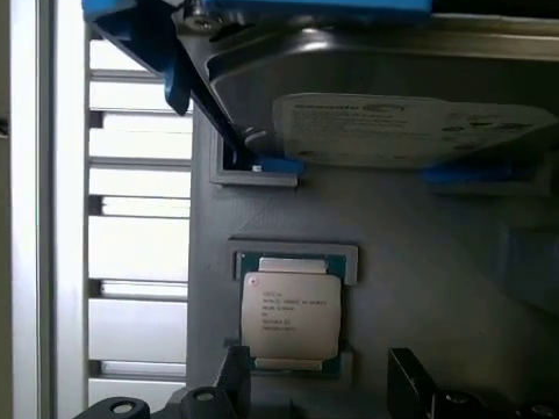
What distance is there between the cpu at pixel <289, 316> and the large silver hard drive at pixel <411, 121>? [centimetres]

Best guess: 11.2 cm.

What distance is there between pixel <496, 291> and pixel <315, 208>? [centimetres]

Best guess: 9.0 cm.

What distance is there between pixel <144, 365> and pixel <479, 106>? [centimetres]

Best guess: 18.9 cm.

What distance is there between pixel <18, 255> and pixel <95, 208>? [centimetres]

Best guess: 4.2 cm.

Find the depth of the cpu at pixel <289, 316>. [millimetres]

It's 190 mm away.

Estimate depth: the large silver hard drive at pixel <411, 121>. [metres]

It's 0.102 m away.

